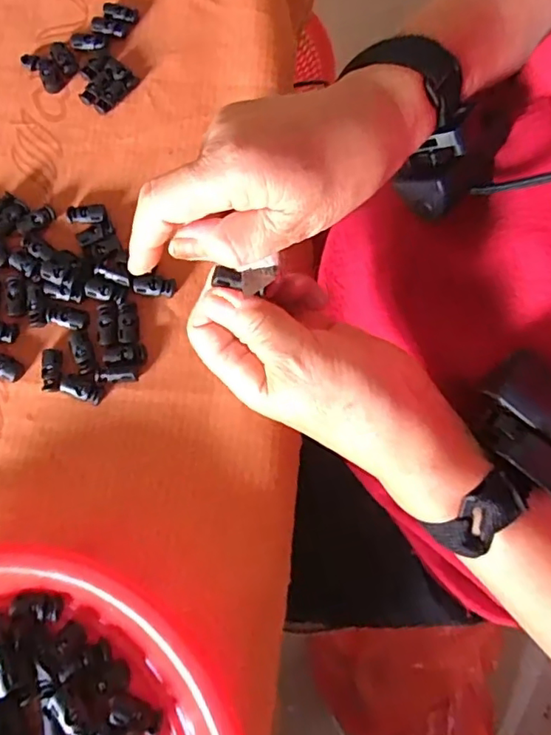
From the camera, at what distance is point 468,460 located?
0.273 meters

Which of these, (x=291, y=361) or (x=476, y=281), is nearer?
(x=291, y=361)

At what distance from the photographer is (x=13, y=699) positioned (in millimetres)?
314

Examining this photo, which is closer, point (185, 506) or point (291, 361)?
point (291, 361)

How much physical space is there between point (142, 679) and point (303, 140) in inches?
11.72

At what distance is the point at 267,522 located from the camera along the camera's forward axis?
0.365 meters

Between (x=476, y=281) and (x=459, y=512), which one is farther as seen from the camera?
(x=476, y=281)

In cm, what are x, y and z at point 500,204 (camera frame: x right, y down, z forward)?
(12.0, -9.2, 30.5)

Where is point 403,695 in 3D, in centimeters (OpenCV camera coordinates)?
(14.6, 37.8, 76.6)

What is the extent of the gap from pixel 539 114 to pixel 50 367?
0.329 metres

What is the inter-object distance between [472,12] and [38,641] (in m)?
0.415

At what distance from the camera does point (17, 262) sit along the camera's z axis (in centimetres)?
36.0

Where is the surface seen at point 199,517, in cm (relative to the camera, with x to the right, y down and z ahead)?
(-4.8, 8.3, 34.9)

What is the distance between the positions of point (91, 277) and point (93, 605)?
194 mm

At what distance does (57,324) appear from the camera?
1.187 ft

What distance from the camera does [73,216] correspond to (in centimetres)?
37.0

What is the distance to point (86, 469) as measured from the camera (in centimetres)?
35.7

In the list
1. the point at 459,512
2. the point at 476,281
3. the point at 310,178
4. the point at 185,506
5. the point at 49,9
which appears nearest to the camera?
the point at 310,178

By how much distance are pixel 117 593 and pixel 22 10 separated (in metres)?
0.432

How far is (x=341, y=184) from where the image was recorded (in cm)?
24.6

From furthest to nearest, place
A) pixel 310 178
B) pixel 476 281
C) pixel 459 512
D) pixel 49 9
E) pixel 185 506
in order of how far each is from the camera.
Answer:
pixel 49 9 > pixel 185 506 > pixel 476 281 > pixel 459 512 > pixel 310 178

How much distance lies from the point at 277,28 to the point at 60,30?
172mm

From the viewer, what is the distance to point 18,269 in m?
0.362
